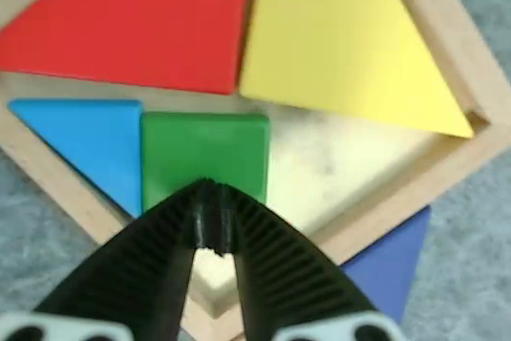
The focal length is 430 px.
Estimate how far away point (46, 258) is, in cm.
13.3
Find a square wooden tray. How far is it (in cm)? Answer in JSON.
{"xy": [500, 120], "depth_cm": 12.2}
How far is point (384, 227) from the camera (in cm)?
12.8
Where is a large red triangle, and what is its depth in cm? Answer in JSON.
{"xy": [147, 13], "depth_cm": 10.7}
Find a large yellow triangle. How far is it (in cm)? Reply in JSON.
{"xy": [336, 45], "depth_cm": 11.2}
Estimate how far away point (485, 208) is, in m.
0.139
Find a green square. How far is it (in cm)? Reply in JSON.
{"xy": [187, 147], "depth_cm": 11.6}
